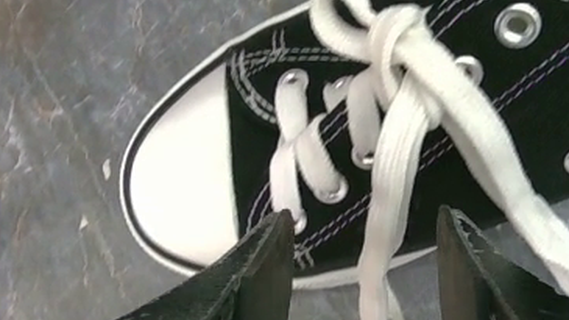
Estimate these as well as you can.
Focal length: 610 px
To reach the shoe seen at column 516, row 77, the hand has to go right.
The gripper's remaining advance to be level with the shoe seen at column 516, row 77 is 2 cm.
